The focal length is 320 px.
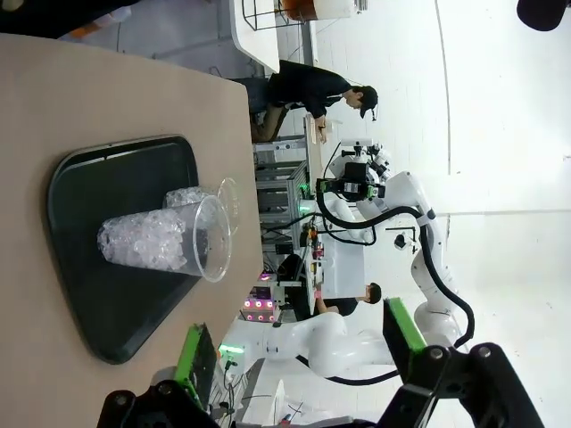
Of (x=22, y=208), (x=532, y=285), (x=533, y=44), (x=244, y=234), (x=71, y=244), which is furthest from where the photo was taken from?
(x=532, y=285)

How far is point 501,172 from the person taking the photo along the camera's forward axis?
121.79 inches

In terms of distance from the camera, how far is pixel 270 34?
1066mm

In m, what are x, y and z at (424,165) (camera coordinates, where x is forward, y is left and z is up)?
(3.318, -1.447, 0.740)

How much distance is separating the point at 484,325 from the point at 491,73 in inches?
108.82

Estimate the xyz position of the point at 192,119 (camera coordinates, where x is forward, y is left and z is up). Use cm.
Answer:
(56.7, 19.3, 21.4)

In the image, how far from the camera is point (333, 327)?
3.023ft

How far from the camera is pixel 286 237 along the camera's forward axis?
277.3 centimetres

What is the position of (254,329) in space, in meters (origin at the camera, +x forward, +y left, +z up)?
(0.951, 0.120, -0.299)

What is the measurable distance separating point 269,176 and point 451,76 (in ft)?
7.467

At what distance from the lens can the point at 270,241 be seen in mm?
2780

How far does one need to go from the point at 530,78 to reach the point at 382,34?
5.923 ft

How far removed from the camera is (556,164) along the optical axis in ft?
9.373

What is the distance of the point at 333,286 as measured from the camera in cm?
267.1

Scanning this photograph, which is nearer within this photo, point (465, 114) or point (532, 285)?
point (465, 114)

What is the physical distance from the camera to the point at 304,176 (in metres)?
2.858

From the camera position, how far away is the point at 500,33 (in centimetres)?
258.4

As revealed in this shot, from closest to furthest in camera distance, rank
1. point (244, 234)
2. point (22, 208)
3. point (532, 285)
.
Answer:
point (22, 208), point (244, 234), point (532, 285)

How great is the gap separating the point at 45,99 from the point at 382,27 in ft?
12.049

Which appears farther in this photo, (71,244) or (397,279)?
(397,279)

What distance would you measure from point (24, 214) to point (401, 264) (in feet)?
12.761

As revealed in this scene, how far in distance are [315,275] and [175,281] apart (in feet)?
8.052

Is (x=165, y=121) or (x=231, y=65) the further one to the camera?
(x=231, y=65)
